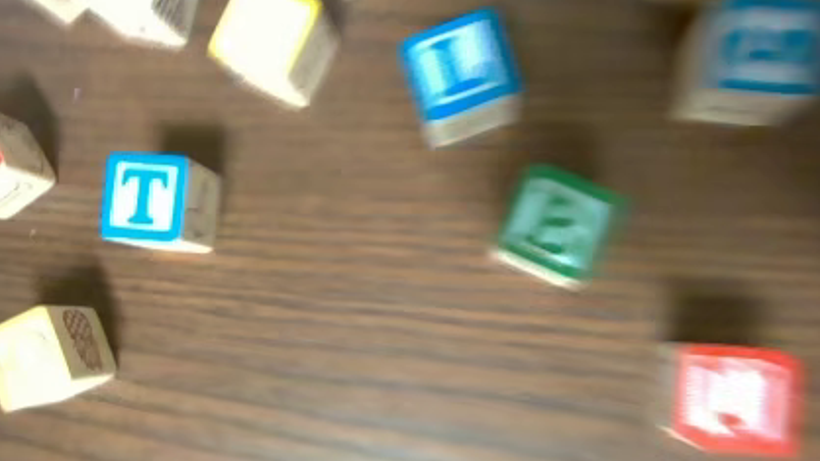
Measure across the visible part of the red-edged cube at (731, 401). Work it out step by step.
Actual size ~ 3.2 cm
Edges: (728, 452), (735, 346)
Size in pixels = sqrt((735 - 728)**2 + (452 - 346)**2) = 106 px
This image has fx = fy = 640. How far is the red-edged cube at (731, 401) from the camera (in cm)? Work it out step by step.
Depth = focal length * actual size / size in pixels = 640 * 3.2 / 106 = 19.3 cm
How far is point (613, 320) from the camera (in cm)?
22.6
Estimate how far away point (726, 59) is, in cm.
19.4
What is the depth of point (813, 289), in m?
0.217
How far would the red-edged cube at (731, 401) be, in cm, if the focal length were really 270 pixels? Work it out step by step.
Depth = focal length * actual size / size in pixels = 270 * 3.2 / 106 = 8.2 cm
